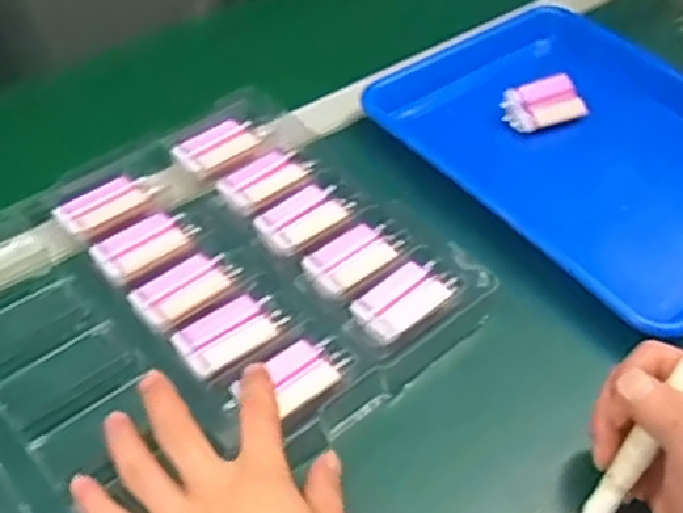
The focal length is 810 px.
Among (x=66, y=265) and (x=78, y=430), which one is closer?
(x=78, y=430)

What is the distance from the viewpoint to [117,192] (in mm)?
620

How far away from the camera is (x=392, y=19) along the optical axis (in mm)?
1649

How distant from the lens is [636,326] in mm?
519

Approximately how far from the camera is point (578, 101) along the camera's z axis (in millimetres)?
686

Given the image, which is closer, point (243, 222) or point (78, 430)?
point (78, 430)

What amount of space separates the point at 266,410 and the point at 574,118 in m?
0.39

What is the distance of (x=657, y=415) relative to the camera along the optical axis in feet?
1.29

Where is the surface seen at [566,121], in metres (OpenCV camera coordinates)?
(0.194, -0.115, 0.685)

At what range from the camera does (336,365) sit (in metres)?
0.51

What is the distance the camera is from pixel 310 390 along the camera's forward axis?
503 millimetres

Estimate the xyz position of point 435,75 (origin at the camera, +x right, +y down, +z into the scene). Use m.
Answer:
(0.083, -0.154, 0.697)

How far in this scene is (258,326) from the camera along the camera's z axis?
53.6cm

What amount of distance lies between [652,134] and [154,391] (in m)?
0.47

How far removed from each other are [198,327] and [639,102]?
429mm

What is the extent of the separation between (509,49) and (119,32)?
4.809 ft

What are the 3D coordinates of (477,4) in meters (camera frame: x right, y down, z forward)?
(0.265, -0.480, 1.557)

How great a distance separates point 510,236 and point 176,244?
0.778 feet

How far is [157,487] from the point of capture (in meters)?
0.43

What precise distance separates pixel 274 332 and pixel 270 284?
0.152ft
